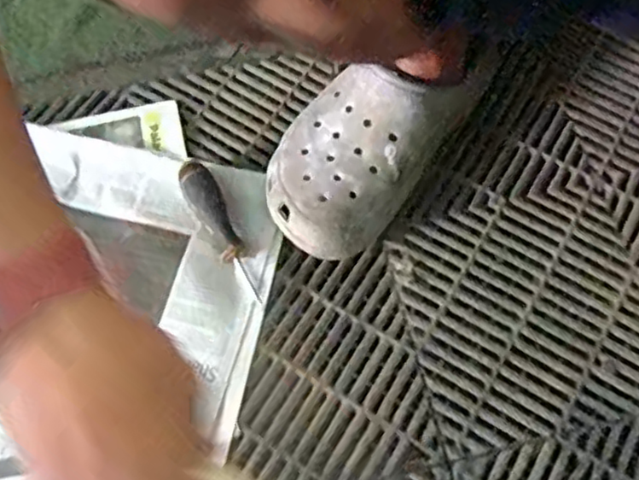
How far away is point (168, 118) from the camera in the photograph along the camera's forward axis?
63.2 cm

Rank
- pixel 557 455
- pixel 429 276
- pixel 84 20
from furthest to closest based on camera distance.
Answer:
pixel 84 20 → pixel 429 276 → pixel 557 455

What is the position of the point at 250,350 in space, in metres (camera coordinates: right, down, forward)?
(-0.057, 0.091, 0.546)

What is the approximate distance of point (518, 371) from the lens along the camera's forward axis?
1.757 ft

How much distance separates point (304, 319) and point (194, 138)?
20.4 cm

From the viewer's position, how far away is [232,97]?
2.135 ft

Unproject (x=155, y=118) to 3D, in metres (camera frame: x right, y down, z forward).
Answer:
(-0.156, -0.116, 0.632)

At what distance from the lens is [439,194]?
0.60 m

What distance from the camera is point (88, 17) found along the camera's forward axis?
0.71 meters

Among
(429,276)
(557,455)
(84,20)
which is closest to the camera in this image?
(557,455)

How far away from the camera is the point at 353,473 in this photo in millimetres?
511

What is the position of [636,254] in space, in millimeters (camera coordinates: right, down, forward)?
(273, 13, 573)

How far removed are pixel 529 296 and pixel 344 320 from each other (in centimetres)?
15.7

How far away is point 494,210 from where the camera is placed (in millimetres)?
593

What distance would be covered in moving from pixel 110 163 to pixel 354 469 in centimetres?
34.4

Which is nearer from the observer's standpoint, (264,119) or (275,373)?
(275,373)

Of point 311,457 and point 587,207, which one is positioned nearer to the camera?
point 311,457

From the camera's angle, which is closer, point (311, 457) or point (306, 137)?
point (311, 457)

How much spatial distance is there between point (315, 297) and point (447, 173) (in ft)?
0.55

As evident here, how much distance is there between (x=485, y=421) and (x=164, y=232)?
1.027 ft

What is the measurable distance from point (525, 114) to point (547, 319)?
20.2 centimetres

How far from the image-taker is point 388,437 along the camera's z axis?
52.1cm

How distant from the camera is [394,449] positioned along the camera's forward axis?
0.52m
